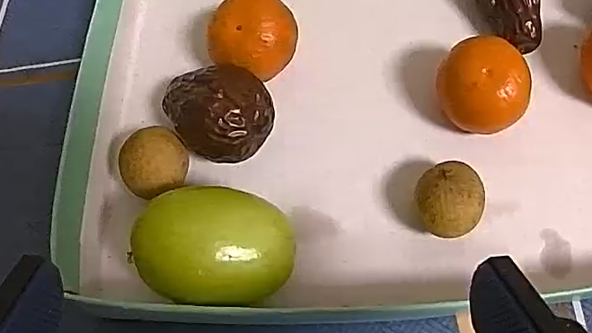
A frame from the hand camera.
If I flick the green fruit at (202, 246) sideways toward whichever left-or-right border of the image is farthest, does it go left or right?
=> right
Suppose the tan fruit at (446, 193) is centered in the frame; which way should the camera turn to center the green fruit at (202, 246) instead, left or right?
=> left
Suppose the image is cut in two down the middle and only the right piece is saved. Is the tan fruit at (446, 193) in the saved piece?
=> yes
